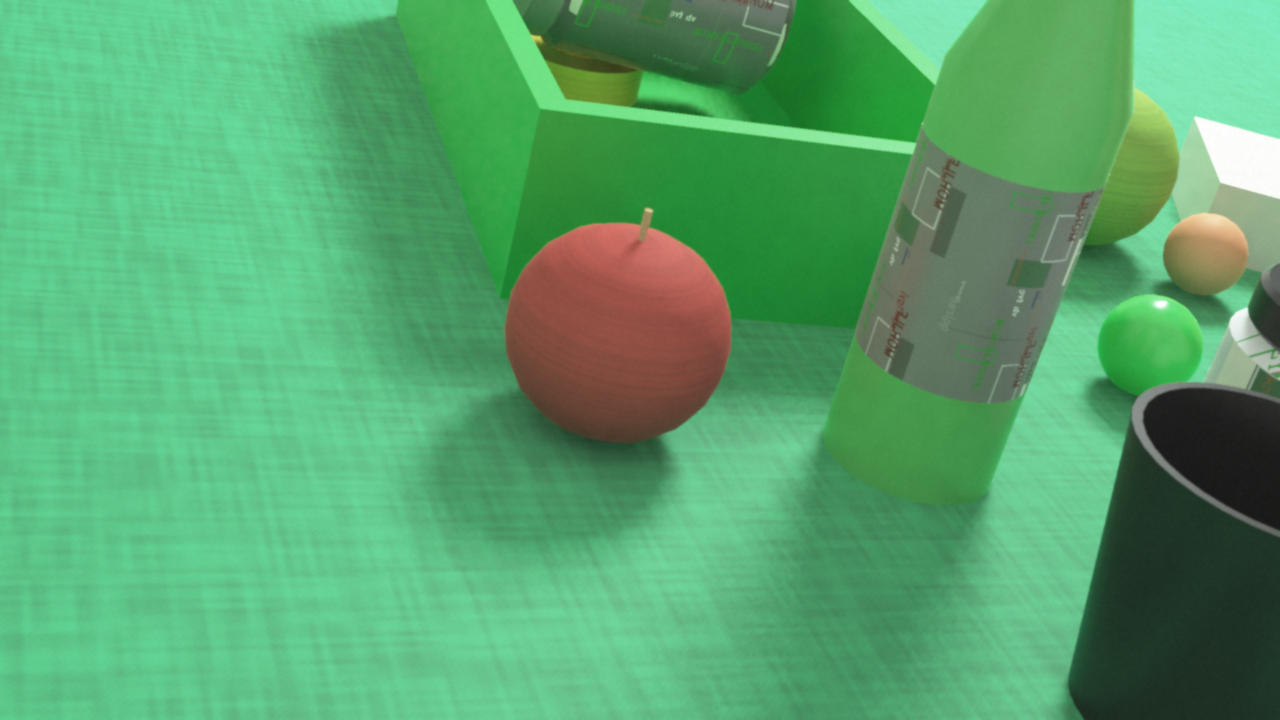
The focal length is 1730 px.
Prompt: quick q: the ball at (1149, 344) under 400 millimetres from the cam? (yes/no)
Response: No

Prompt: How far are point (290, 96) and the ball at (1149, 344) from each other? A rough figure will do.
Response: Just about 375 millimetres.

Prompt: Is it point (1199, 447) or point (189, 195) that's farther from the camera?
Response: Point (189, 195) is farther.

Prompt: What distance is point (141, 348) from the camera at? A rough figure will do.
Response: It's about 543 millimetres away.

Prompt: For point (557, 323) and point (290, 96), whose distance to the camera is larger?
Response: Point (290, 96) is farther.

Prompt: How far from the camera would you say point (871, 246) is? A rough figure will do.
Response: Roughly 657 millimetres.

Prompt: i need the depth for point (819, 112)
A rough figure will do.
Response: 832 millimetres or so.

